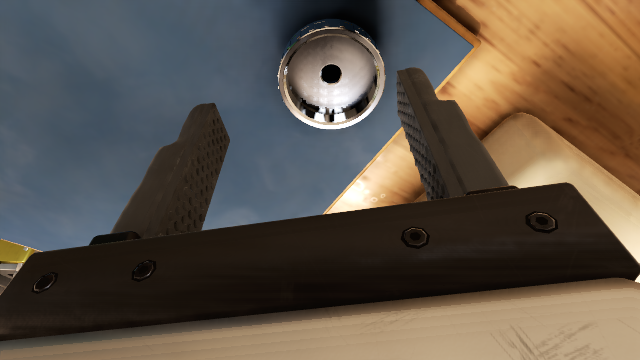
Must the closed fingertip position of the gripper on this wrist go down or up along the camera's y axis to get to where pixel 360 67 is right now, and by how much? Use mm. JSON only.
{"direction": "up", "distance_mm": 28}

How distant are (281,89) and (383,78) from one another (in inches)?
2.04

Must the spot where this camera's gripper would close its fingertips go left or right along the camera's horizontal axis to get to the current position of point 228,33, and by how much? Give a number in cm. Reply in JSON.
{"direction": "left", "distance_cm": 4.4}

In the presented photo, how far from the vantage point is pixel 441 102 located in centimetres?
11.4

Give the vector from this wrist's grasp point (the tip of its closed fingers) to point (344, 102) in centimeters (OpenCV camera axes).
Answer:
(1.9, -1.2, 4.5)

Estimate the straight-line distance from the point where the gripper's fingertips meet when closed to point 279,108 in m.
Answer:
0.070

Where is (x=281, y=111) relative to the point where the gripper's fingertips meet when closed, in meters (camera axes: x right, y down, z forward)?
(-0.019, -0.011, 0.067)

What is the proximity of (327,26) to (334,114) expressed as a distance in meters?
0.052

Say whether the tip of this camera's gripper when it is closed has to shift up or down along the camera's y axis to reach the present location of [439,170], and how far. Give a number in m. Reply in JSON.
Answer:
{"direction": "down", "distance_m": 0.029}

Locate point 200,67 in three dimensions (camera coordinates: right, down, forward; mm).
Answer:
(-68, -64, 198)

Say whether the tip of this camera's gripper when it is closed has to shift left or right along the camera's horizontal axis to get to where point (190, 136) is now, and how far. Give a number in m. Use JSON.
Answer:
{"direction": "left", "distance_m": 0.042}

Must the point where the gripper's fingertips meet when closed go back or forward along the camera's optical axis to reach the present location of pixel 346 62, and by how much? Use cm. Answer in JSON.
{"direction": "forward", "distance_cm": 3.1}

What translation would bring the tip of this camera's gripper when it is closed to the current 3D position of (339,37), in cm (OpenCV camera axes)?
(1.5, -3.9, 2.3)

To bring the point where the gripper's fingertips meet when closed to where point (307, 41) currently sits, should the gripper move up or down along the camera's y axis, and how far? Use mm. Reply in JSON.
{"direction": "up", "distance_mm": 34}

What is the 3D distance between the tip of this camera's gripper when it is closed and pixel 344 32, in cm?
4.2

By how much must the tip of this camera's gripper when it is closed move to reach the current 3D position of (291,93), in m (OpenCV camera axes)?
(-0.010, -0.015, 0.038)

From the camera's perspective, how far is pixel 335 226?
6.5 cm

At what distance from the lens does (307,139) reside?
0.752ft

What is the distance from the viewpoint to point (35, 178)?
25.0 cm

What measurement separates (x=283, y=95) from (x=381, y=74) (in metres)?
0.051
